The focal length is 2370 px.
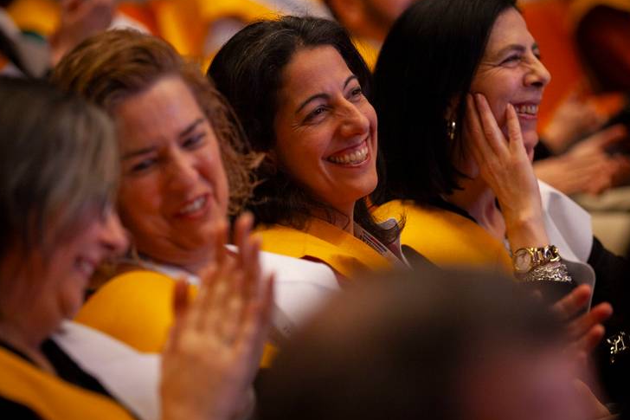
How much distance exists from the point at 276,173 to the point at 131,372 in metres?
1.23

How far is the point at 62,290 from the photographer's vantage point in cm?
288

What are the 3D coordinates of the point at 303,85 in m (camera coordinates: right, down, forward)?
(-0.02, -0.22, 4.18)

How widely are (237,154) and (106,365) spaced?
96cm

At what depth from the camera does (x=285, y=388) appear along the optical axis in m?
1.81

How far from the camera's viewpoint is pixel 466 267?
78.6 inches

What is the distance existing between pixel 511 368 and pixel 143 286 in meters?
1.66

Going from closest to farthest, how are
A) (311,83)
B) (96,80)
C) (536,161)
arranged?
(96,80)
(311,83)
(536,161)

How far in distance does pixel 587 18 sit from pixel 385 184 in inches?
188

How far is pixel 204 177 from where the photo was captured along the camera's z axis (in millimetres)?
3598

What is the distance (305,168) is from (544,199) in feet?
3.31

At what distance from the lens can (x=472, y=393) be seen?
70.4 inches

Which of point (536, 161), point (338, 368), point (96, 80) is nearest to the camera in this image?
point (338, 368)

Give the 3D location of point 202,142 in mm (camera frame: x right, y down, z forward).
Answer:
(-170, -103, 3610)

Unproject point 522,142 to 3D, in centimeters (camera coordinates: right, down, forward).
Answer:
(40, -13, 462)

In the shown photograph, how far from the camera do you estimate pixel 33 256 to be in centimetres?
281

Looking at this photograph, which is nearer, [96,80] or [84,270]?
[84,270]

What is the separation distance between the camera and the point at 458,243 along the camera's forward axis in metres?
4.66

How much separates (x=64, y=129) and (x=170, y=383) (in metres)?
0.34

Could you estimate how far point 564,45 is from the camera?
9516mm

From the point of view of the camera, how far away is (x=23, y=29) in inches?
294

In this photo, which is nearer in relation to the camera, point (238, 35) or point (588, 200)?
point (238, 35)

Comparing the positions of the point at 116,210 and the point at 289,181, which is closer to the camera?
the point at 116,210
